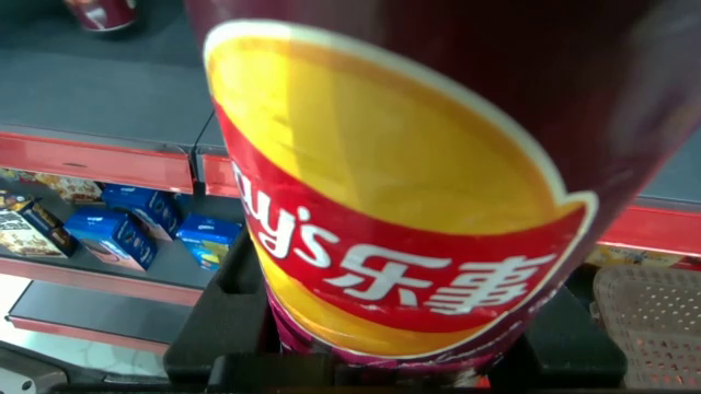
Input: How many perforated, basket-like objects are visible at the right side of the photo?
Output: Just one.
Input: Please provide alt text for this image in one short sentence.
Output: A close view of a dark Lay's package held near a gripper, in front of grey shelves with red edges.
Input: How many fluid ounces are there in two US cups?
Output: 16 fluid ounces.
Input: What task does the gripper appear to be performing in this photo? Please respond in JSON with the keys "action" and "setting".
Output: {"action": "gripping or handling a packaged product", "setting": "store-style shelving"}
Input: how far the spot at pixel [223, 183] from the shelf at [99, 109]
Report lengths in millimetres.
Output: In the real scene, the spot at pixel [223, 183] and the shelf at [99, 109] are separated by 181mm, point to point.
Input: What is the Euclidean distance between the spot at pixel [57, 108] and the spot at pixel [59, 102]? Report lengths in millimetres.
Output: The Euclidean distance from the spot at pixel [57, 108] to the spot at pixel [59, 102] measures 12mm.
